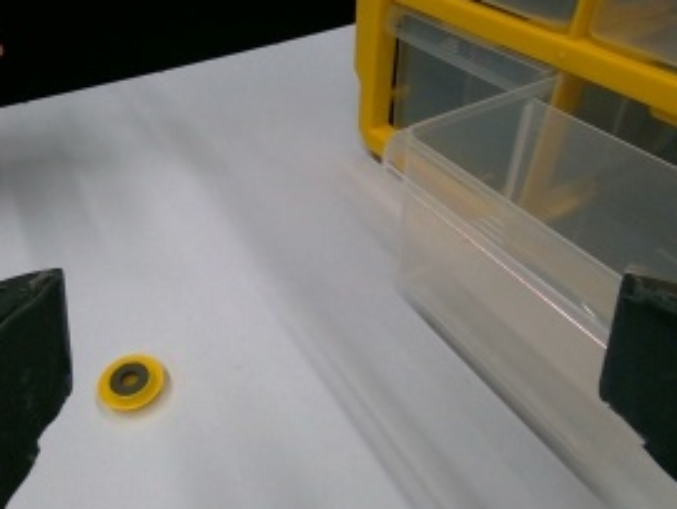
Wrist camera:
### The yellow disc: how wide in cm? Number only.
2.7

